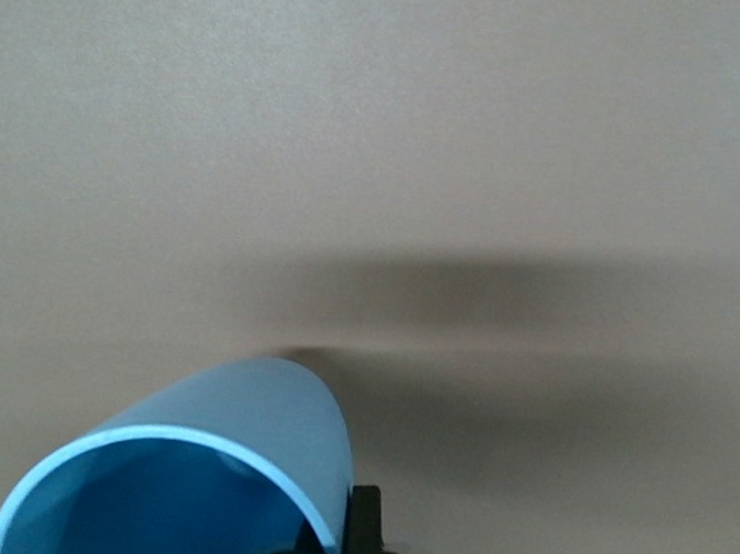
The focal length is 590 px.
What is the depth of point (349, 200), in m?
0.227
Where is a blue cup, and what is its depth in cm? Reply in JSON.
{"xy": [206, 477], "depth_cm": 21.9}
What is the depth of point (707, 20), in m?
0.212
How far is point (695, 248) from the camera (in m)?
0.234
